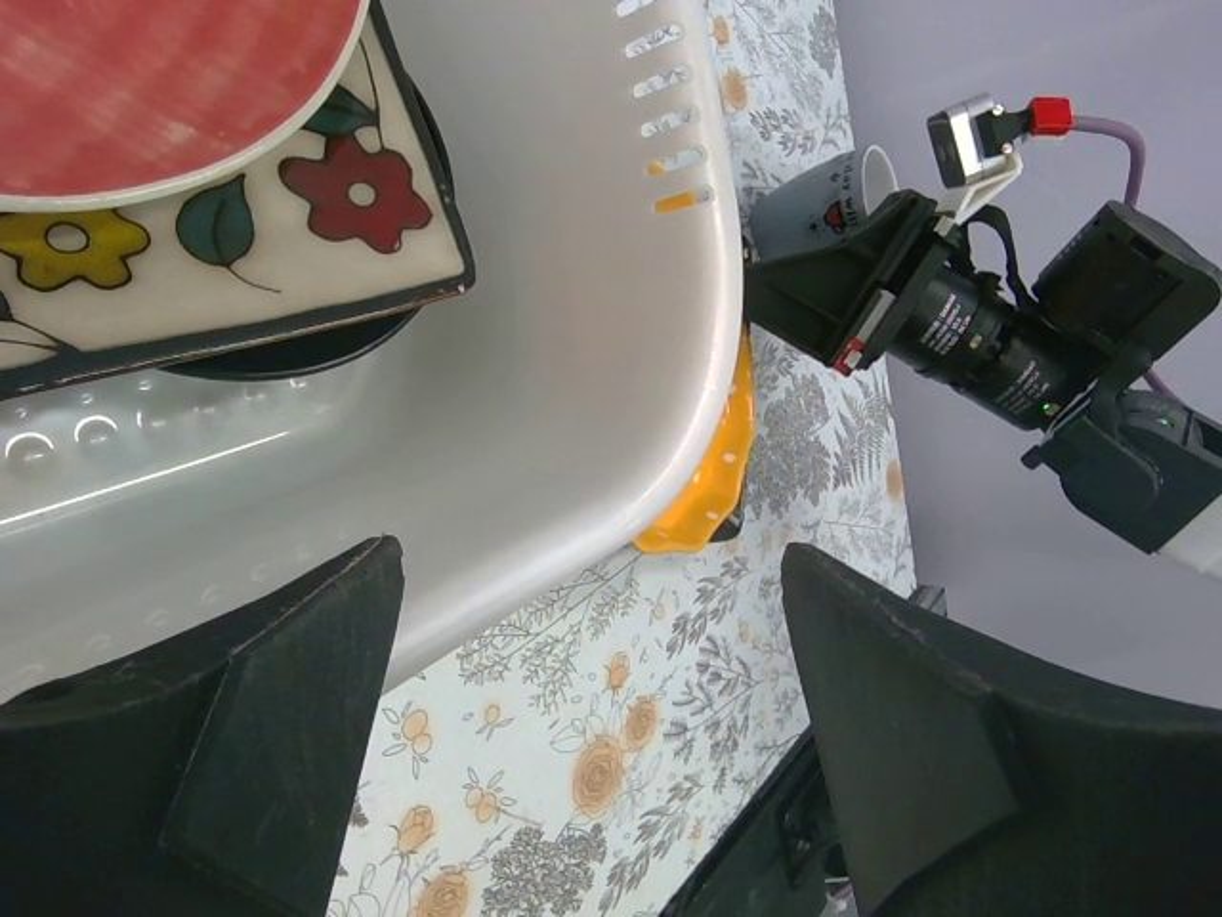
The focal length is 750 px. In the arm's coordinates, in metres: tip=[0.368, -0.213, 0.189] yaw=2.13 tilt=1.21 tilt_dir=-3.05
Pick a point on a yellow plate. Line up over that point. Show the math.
Yellow plate: pixel (711, 495)
Where the gripper would land: (475, 554)
Error right in the image: about 0.246 m
Error up in the image: about 0.030 m
Image right, in the arm's axes = (cos(yaw), sin(yaw)) = (cos(2.13), sin(2.13)) = (-0.531, 0.848)
Image up, in the arm's axes = (-sin(yaw), cos(yaw)) = (-0.848, -0.531)
Move = error right * image right + error up * image up = 0.246 * (-0.531, 0.848) + 0.030 * (-0.848, -0.531) = (-0.156, 0.193) m
Target = tip + move = (0.368, -0.213) + (-0.156, 0.193) = (0.212, -0.020) m
Distance to move = sqrt((-0.156)^2 + 0.193^2) = 0.248 m
Lined up before the move (within 0.02 m)? 0.248 >= 0.02, so no
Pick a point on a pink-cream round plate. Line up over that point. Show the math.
Pink-cream round plate: pixel (138, 100)
Where the gripper would land: (475, 554)
Error right in the image: about -0.056 m
Error up in the image: about 0.113 m
Image right, in the arm's axes = (cos(yaw), sin(yaw)) = (cos(2.13), sin(2.13)) = (-0.531, 0.848)
Image up, in the arm's axes = (-sin(yaw), cos(yaw)) = (-0.848, -0.531)
Move = error right * image right + error up * image up = -0.056 * (-0.531, 0.848) + 0.113 * (-0.848, -0.531) = (-0.066, -0.107) m
Target = tip + move = (0.368, -0.213) + (-0.066, -0.107) = (0.302, -0.320) m
Distance to move = sqrt((-0.066)^2 + (-0.107)^2) = 0.126 m
Lined up before the move (within 0.02 m)? 0.126 >= 0.02, so no
